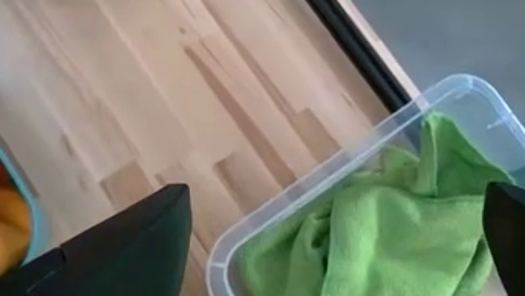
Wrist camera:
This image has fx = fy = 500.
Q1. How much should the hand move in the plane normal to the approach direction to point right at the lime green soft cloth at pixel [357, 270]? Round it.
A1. right: 4 cm / down: 19 cm

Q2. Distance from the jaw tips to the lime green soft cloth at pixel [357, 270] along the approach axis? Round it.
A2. ~22 cm

